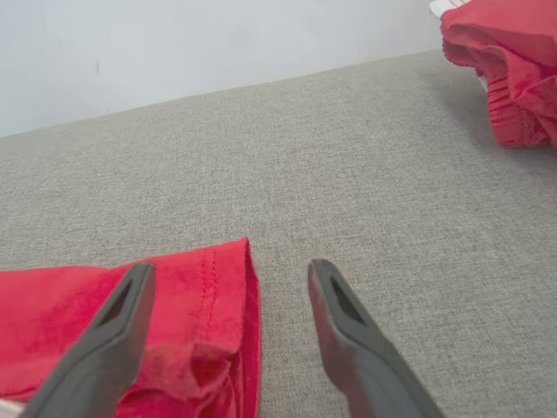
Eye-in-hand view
Guess how far the point at (x=77, y=287) is from the lens.
=> 159mm.
Could you tell me how far apart the point at (x=77, y=287) and the point at (x=294, y=333) really are?
=> 95mm.
Check whether the distance from the camera to the point at (x=310, y=13) exceeds 230mm.
=> Yep.
